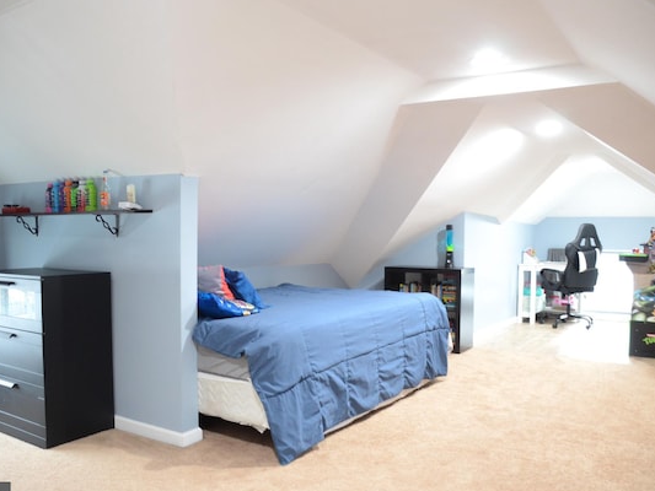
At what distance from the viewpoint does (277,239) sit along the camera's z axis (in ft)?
15.6

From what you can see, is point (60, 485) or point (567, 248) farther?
point (567, 248)

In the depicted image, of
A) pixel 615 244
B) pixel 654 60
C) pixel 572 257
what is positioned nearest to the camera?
pixel 654 60

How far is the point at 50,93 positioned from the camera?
3112 mm

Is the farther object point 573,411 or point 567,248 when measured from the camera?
point 567,248

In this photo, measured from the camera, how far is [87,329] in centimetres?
340

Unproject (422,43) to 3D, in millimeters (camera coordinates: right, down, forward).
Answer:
(533, -1141, 3160)

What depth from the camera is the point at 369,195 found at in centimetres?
510

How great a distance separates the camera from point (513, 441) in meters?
3.38

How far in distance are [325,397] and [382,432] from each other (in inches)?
19.5

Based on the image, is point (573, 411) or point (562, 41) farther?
point (573, 411)

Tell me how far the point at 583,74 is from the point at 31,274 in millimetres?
3651

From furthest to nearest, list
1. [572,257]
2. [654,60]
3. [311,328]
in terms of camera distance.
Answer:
[572,257] > [311,328] > [654,60]

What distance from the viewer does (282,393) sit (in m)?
3.06

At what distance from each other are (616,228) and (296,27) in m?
7.21

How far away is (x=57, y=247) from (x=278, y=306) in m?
1.62

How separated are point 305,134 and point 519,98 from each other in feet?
4.96

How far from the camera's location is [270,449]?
3.20m

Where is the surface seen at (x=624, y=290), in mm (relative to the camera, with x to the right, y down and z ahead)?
(4436, 670, 8373)

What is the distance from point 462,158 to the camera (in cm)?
485

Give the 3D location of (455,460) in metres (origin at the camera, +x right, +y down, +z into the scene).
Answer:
(0.71, 1.19, 3.08)

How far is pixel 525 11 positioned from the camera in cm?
264

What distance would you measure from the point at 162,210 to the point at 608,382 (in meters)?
3.89
